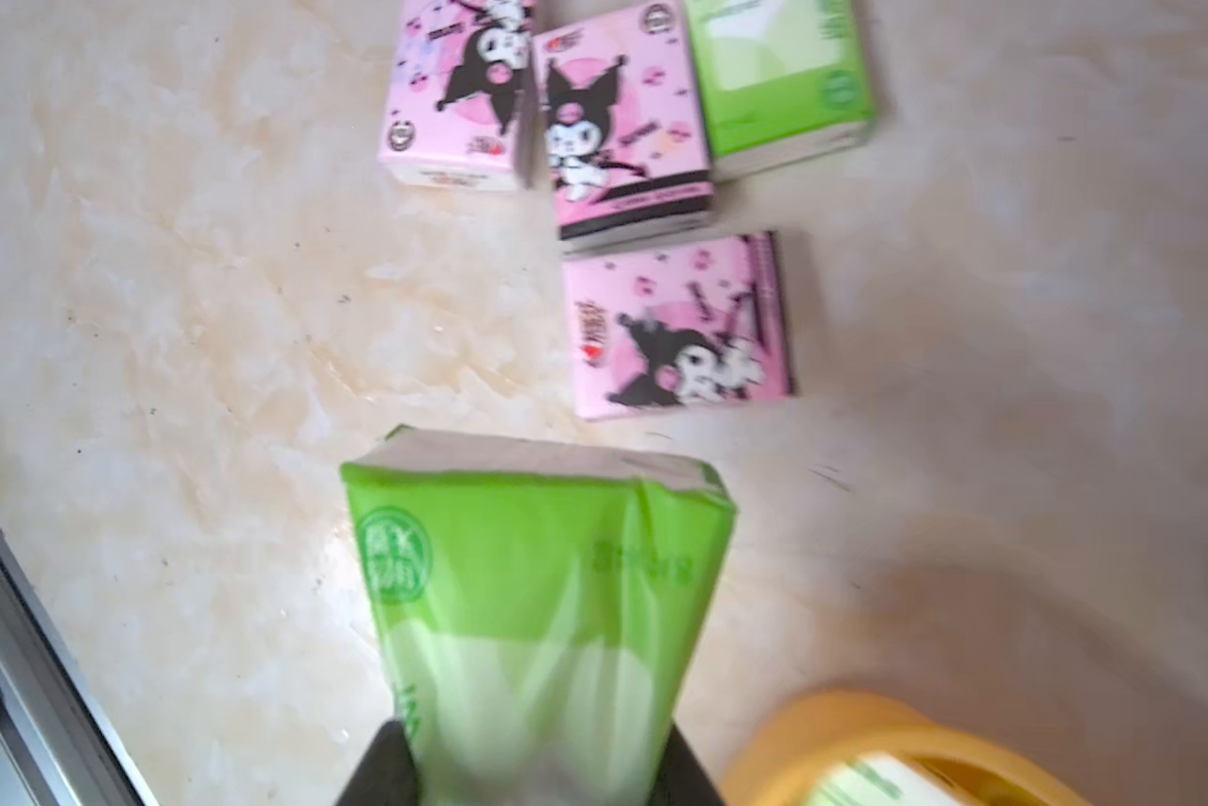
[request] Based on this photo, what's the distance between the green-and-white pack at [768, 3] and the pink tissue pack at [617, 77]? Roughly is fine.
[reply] around 5 cm
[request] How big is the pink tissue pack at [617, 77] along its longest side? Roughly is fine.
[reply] around 8 cm
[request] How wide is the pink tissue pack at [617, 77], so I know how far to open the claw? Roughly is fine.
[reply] around 5 cm
